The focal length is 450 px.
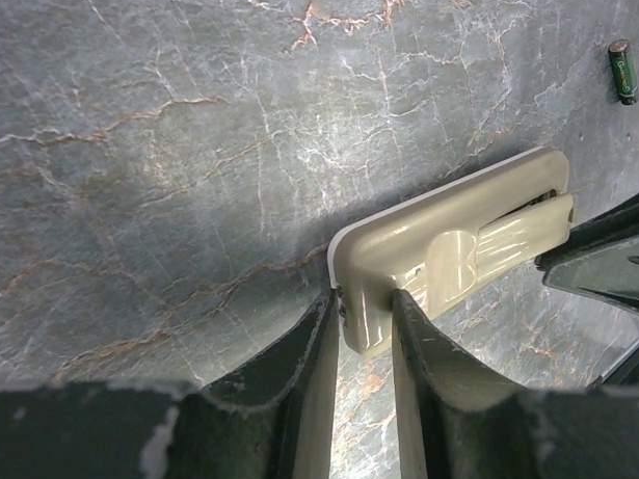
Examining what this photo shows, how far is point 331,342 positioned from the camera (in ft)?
0.397

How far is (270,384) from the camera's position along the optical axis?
0.252 ft

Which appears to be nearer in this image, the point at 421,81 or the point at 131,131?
the point at 131,131

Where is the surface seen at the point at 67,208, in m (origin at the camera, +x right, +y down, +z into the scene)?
(-0.056, -0.007, 0.106)

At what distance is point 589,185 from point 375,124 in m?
0.187

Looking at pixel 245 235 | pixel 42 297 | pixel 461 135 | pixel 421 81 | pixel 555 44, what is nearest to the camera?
pixel 42 297

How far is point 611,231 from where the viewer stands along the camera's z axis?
184 millimetres

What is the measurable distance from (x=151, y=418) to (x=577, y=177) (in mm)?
274

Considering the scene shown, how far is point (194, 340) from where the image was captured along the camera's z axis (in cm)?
13.3

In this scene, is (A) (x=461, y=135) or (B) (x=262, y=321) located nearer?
(B) (x=262, y=321)

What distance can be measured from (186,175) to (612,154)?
0.271 metres

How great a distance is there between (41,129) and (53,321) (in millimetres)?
44

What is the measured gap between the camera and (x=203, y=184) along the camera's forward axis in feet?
0.401

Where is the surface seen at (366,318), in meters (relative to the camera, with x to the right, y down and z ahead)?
(0.016, 0.026, 0.148)

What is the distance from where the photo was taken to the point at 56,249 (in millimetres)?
107

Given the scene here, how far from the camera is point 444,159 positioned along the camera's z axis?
175 mm

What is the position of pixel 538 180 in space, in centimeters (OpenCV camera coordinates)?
(9.3, -2.5, 18.1)

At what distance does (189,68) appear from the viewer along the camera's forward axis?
0.112m

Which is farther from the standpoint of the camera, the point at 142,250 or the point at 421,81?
the point at 421,81

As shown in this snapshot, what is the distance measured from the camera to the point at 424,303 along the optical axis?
6.14 inches

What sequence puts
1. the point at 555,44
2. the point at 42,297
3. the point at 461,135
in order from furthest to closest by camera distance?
the point at 555,44, the point at 461,135, the point at 42,297

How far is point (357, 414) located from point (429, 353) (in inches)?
4.30

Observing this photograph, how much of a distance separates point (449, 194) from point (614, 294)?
0.097 meters
